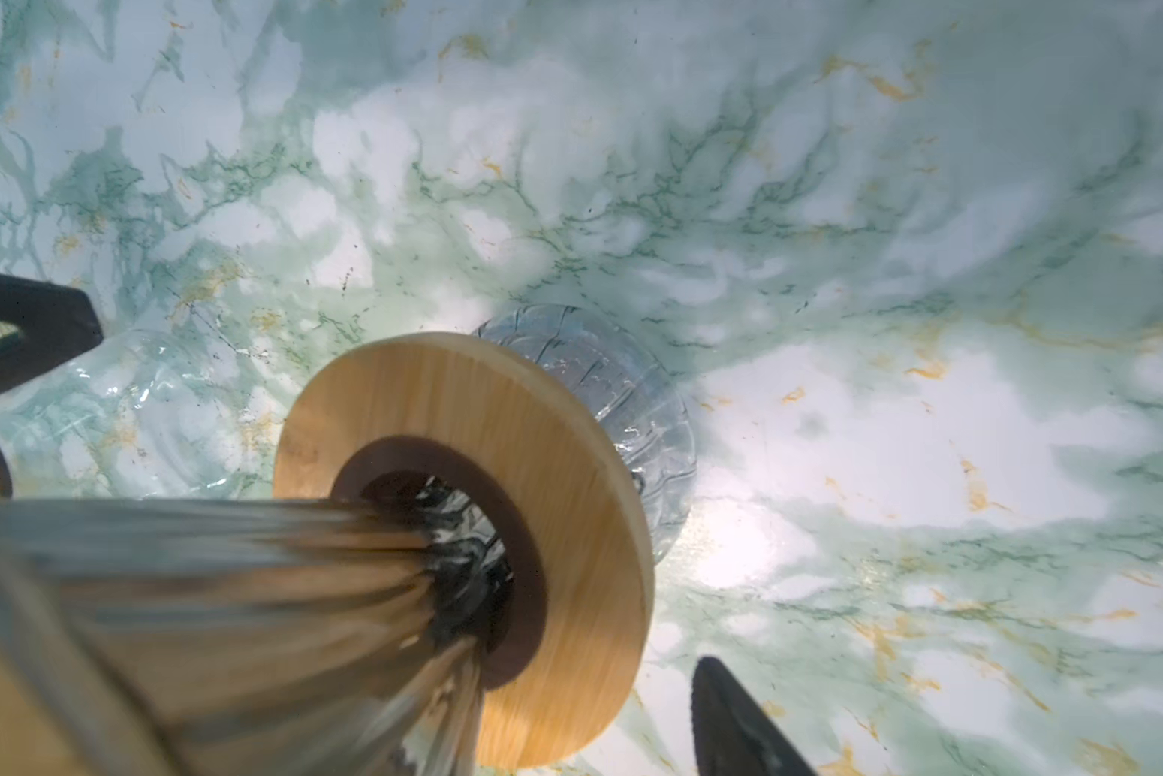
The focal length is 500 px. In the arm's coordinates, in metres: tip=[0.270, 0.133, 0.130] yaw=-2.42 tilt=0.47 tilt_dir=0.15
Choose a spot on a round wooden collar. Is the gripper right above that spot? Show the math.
Round wooden collar: at (414, 403)
Where the gripper would land: (553, 640)
Gap right in the image ~ -0.032 m
Gap up in the image ~ 0.045 m
Image right, in the arm's axes = (cos(yaw), sin(yaw)) = (cos(-2.42), sin(-2.42)) = (-0.751, -0.661)
Image up, in the arm's axes = (-sin(yaw), cos(yaw)) = (0.661, -0.751)
Move = gap right * image right + gap up * image up = -0.032 * (-0.751, -0.661) + 0.045 * (0.661, -0.751) = (0.054, -0.013) m
Goal = tip + move = (0.270, 0.133) + (0.054, -0.013) = (0.324, 0.120) m
Distance to move = sqrt(0.054**2 + (-0.013)**2) = 0.056 m
Lined up (within 0.02 m)? 0.056 >= 0.02, so no
